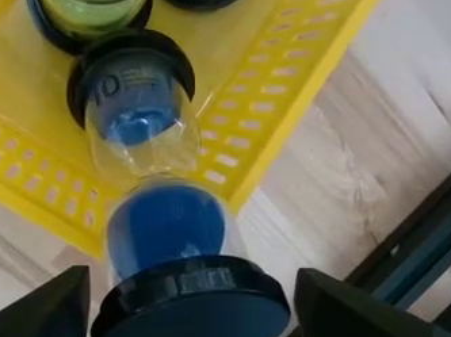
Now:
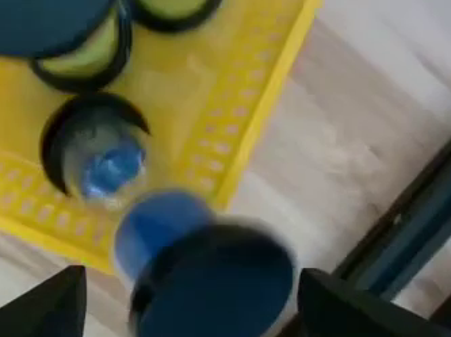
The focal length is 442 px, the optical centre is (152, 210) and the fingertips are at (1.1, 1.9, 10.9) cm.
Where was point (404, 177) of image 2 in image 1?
[403, 210]
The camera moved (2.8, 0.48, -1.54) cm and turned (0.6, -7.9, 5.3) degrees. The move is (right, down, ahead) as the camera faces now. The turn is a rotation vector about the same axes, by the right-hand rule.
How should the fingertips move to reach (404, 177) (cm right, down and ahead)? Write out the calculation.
Same point in image 1: (403, 210)
Lens distortion: small
With the camera's turn undone = (403, 210) rotated by (-0.6, 7.9, -5.3) degrees = (490, 186)
Disparity in x = 490 − 404 = 86 px
Pixels from centre = 490 − 152 = 338 px
Depth = (focal length × move right − pixels from centre × move ahead) / disparity = (442 × 2.8 − 338 × (-1.54)) / 86 = (1237.6 − (-520.52)) / 86 = 1758.12 / 86 = 20.4 cm
Right of the camera = (x − centre x) × depth / focal length = (404 − 152) × 20.4 / 442 = 11.6 cm
Down from the camera = (y − centre y) × depth / focal length = (177 − 210) × 20.4 / 442 = -1.5 cm
Offset = (right, down, depth) − fingertips = (11.6, -1.5, 20.4) − (1.1, 1.9, 10.9) = (10.5, -3.4, 9.5) cm
Would the fingertips close on that exact spot? no
